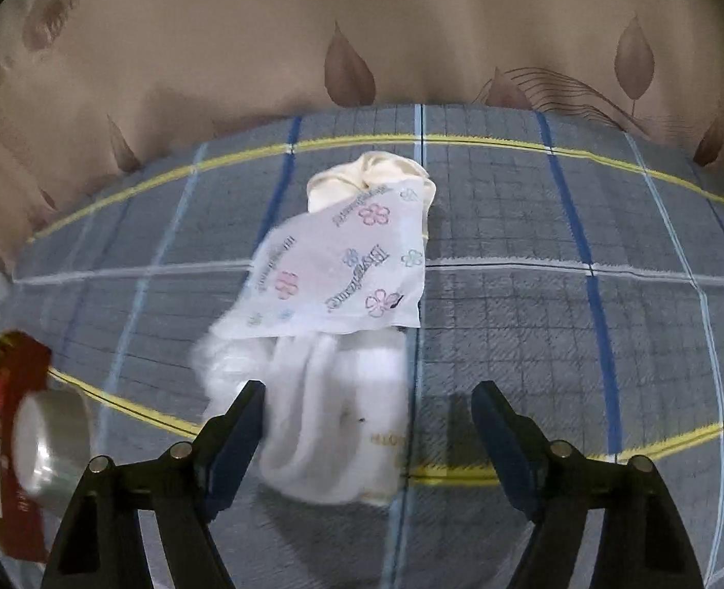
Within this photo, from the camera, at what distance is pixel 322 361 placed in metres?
0.137

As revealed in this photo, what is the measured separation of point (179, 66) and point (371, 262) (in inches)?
10.45

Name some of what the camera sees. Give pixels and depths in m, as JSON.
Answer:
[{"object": "flower-printed tissue packet", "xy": [342, 271], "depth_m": 0.148}, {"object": "cream cloth", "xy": [368, 178], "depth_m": 0.177}, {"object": "beige leaf-print curtain", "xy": [373, 29], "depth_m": 0.177}]

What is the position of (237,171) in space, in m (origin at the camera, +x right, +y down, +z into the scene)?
(-0.107, -0.105, 0.241)

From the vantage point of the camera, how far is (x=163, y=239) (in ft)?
0.748

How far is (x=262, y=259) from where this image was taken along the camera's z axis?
0.165 metres

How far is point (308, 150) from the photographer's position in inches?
9.07

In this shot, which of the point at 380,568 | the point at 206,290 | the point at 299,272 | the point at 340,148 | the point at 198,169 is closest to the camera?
the point at 380,568

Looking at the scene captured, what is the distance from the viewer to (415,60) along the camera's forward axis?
0.197 metres

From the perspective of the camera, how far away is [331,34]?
184mm

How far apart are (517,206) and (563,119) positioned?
0.426 ft

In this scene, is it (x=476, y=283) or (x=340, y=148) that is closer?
(x=476, y=283)

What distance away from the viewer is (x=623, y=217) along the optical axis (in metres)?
0.162

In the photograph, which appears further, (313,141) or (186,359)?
(313,141)

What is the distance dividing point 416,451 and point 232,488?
0.081 m

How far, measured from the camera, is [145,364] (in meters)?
0.171

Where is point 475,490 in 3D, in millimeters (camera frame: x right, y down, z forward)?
(48, 83, 110)

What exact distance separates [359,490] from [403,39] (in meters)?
0.286
